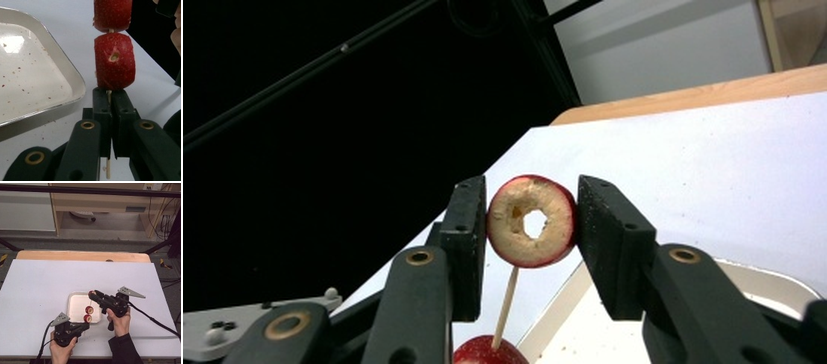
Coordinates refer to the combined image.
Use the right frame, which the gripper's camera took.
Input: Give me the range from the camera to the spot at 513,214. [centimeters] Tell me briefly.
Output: About 8.6 cm from the camera.
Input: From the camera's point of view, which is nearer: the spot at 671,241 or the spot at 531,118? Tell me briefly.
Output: Looks like the spot at 671,241.
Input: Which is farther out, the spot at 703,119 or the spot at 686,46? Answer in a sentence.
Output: The farther one is the spot at 686,46.
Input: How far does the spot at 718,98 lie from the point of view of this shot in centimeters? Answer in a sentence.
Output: The depth is 41.2 cm.
